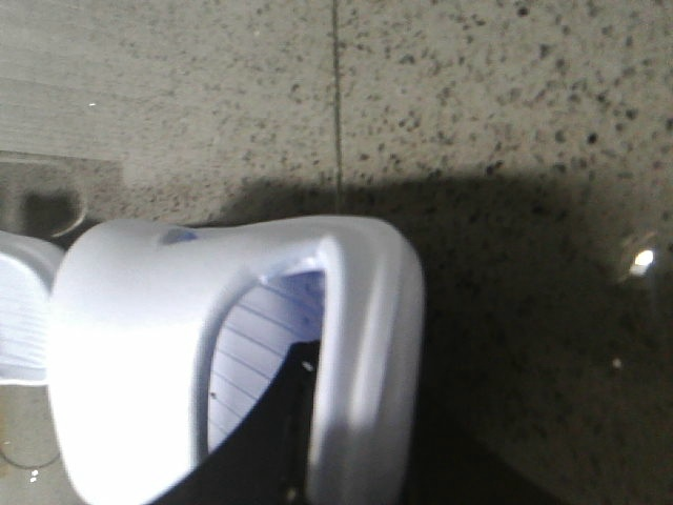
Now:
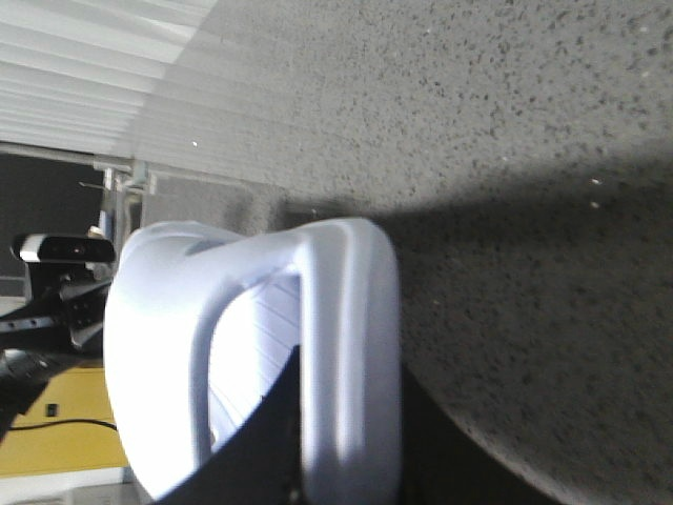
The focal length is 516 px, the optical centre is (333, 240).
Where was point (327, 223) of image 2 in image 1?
moved
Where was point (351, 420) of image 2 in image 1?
moved
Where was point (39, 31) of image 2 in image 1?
out of view
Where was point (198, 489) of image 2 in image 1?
on the gripper
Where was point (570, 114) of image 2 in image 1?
[218, 72]
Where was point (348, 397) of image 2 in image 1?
moved
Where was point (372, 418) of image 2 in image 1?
on the gripper
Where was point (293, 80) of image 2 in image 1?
[26, 43]
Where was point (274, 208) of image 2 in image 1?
[24, 185]
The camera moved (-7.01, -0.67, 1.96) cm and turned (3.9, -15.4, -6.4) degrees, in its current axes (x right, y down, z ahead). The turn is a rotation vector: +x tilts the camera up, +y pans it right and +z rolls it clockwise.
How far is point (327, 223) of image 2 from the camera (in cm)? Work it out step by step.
Same point in image 1: it moved, so can't triangulate
Depth by eye ≈ 10.0 cm
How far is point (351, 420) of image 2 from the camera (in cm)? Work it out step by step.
Same point in image 1: it moved, so can't triangulate
Depth by eye ≈ 7.9 cm
